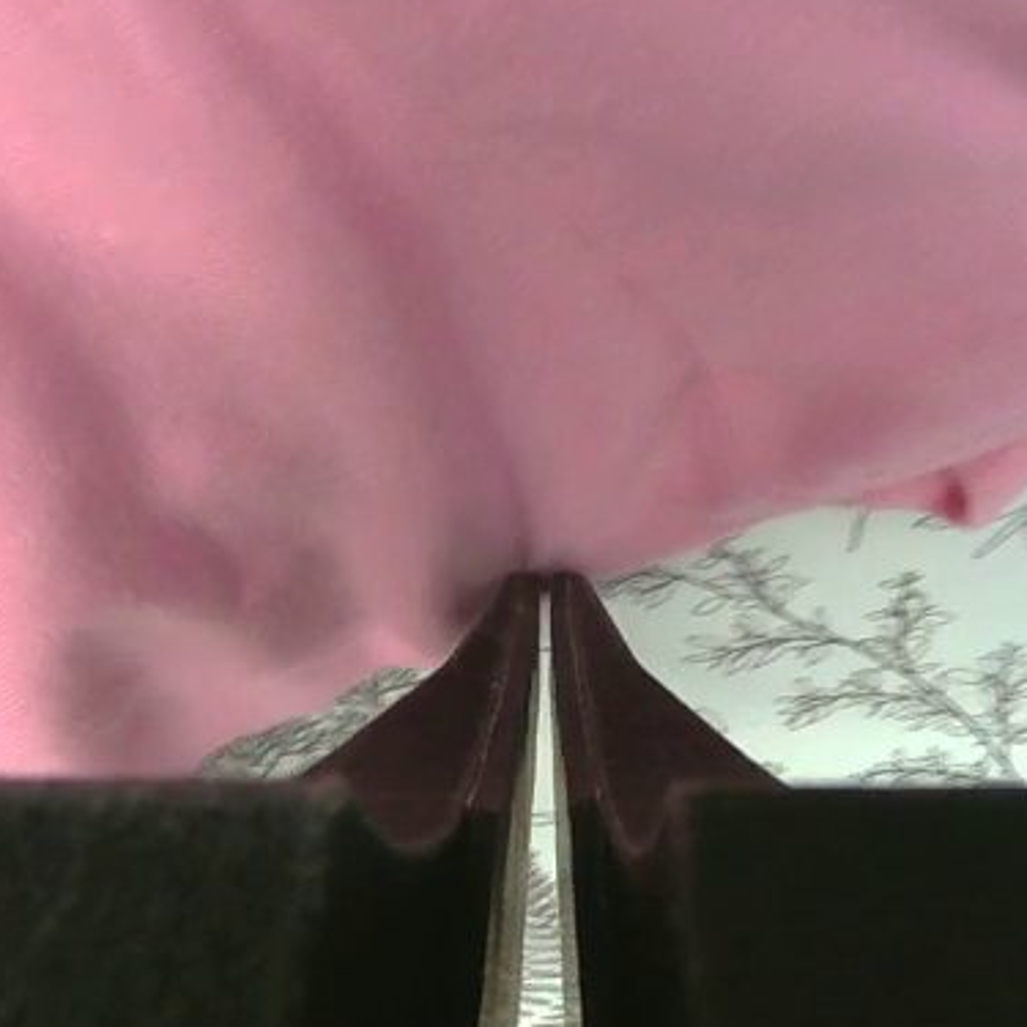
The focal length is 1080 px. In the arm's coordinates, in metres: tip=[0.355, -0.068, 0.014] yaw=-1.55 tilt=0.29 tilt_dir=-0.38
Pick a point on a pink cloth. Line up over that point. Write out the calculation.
Pink cloth: pixel (258, 223)
Going straight down, the gripper lands at: (544, 598)
Offset right in the image ≈ -0.030 m
Offset up in the image ≈ 0.057 m
Image right, in the arm's axes = (cos(yaw), sin(yaw)) = (cos(-1.55), sin(-1.55)) = (0.021, -1.000)
Image up, in the arm's axes = (-sin(yaw), cos(yaw)) = (1.000, 0.021)
Move = offset right · image right + offset up · image up = -0.030 · (0.021, -1.000) + 0.057 · (1.000, 0.021) = (0.056, 0.031) m
Target = tip + move = (0.355, -0.068) + (0.056, 0.031) = (0.411, -0.037) m
Length of the move = √(0.056² + 0.031²) = 0.064 m
Lined up already (within 0.02 m)? 0.064 ≥ 0.02, so no
